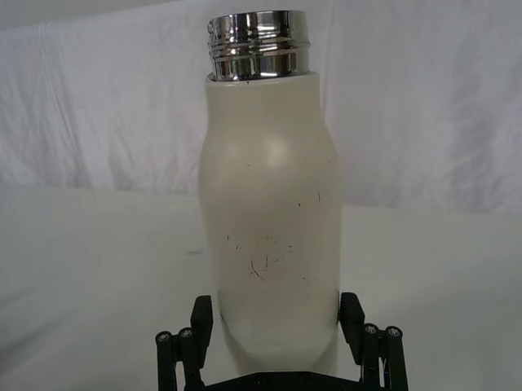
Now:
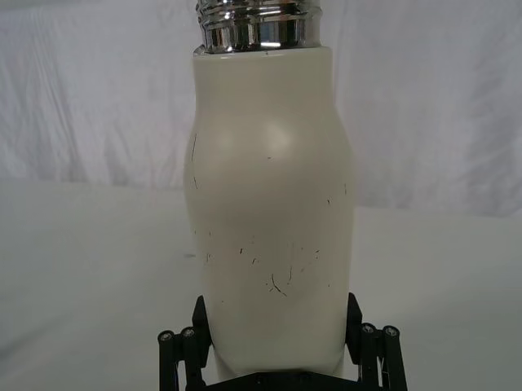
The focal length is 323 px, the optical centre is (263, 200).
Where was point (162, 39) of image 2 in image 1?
[163, 52]
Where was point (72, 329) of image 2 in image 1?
[88, 320]
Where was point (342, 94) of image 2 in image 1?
[332, 100]
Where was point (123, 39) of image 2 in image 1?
[126, 52]
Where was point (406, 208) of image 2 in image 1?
[395, 206]
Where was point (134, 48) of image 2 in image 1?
[137, 60]
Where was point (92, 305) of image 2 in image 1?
[105, 299]
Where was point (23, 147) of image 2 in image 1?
[30, 155]
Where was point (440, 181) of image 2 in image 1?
[426, 180]
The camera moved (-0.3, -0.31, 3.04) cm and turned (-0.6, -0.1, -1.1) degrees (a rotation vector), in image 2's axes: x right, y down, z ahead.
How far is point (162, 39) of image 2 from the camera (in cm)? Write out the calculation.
Same point in image 1: (163, 52)
Lens distortion: small
Without the rotation = (163, 52) rotated by (0.6, 0.1, 1.1) degrees = (166, 46)
Disparity in y = 46 − 39 = 7 px, too small to triangulate
Estimated depth ≈ 50.4 cm
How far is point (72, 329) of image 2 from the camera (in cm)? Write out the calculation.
Same point in image 1: (88, 320)
Lens distortion: small
Without the rotation = (88, 320) rotated by (0.6, 0.1, 1.1) degrees = (87, 313)
Disparity in y = 313 − 329 = -16 px
Pixels from centre = 313 − 200 = 113 px
Depth = (focal length × move down − pixels from centre × move ahead) ÷ disparity = (323 × (-0.31) − 113 × 3.04) ÷ (-16) = (-100.13 − 343.52) ÷ (-16) = -443.65 ÷ (-16) = 27.7 cm
